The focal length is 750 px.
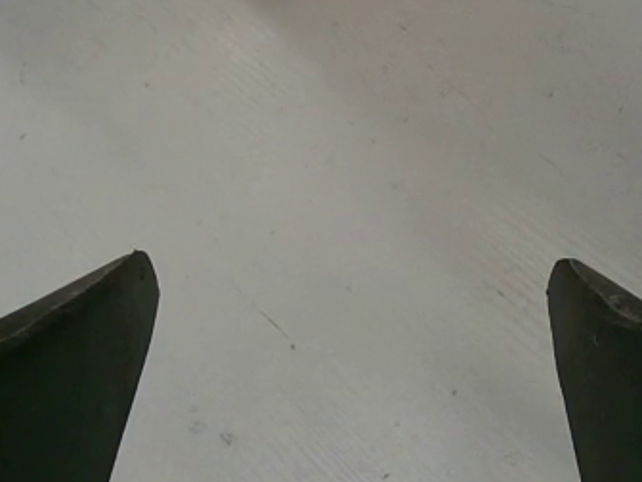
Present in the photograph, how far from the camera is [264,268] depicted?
0.34 m

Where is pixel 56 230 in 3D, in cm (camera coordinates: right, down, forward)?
(-12.9, -0.6, 37.8)

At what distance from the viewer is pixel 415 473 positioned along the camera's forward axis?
12.07 inches

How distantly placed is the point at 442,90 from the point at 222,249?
0.408 feet

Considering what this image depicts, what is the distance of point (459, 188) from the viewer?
12.77 inches

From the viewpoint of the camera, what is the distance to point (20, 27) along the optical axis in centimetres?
41.1

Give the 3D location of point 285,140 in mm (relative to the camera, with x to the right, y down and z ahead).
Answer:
(-16, -47, 352)

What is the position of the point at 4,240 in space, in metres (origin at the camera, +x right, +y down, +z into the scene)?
(-0.156, -0.001, 0.386)

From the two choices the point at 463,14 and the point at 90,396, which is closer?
the point at 90,396

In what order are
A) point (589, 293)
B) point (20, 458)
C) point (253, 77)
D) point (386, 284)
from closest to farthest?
point (20, 458), point (589, 293), point (386, 284), point (253, 77)

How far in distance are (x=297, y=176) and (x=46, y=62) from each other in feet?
0.52

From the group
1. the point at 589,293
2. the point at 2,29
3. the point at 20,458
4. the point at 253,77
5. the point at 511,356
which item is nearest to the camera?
the point at 20,458

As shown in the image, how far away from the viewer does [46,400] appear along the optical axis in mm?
107

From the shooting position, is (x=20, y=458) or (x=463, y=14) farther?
(x=463, y=14)

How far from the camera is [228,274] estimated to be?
13.67 inches

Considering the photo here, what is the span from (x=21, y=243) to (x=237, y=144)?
120mm

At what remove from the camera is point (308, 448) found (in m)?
0.32

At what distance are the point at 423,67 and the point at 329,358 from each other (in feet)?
0.45

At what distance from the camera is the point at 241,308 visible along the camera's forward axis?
34.2 centimetres

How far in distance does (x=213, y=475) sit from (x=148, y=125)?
168 millimetres

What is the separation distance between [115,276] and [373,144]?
0.724 feet

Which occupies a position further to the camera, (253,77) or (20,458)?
(253,77)

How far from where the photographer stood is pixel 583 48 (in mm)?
320
